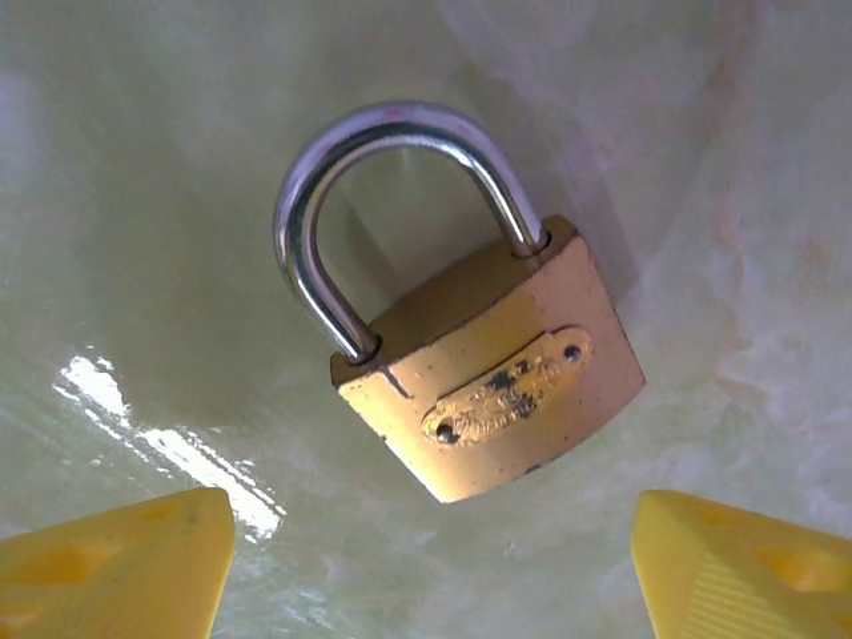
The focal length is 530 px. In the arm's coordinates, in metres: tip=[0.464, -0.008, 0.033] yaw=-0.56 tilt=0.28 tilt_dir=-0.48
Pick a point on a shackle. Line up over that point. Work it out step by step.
Shackle: at (386, 125)
Going straight down, the gripper lands at: (428, 472)
Offset right in the image ≈ -0.005 m
Offset up in the image ≈ 0.061 m
Image right, in the arm's axes = (cos(yaw), sin(yaw)) = (cos(-0.56), sin(-0.56)) = (0.847, -0.531)
Image up, in the arm's axes = (-sin(yaw), cos(yaw)) = (0.531, 0.847)
Move = offset right * image right + offset up * image up = -0.005 * (0.847, -0.531) + 0.061 * (0.531, 0.847) = (0.028, 0.054) m
Target = tip + move = (0.464, -0.008) + (0.028, 0.054) = (0.492, 0.046) m
Length of the move = sqrt(0.028^2 + 0.054^2) = 0.061 m
Lined up before the move (within 0.02 m)? 0.061 >= 0.02, so no
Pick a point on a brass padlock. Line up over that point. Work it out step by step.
Brass padlock: at (501, 362)
Going straight down, the gripper lands at: (428, 472)
Offset right in the image ≈ 0.011 m
Offset up in the image ≈ 0.024 m
Image right, in the arm's axes = (cos(yaw), sin(yaw)) = (cos(-0.56), sin(-0.56)) = (0.847, -0.531)
Image up, in the arm's axes = (-sin(yaw), cos(yaw)) = (0.531, 0.847)
Move = offset right * image right + offset up * image up = 0.011 * (0.847, -0.531) + 0.024 * (0.531, 0.847) = (0.022, 0.014) m
Target = tip + move = (0.464, -0.008) + (0.022, 0.014) = (0.486, 0.006) m
Length of the move = sqrt(0.022^2 + 0.014^2) = 0.026 m
Lined up before the move (within 0.02 m)? 0.026 >= 0.02, so no
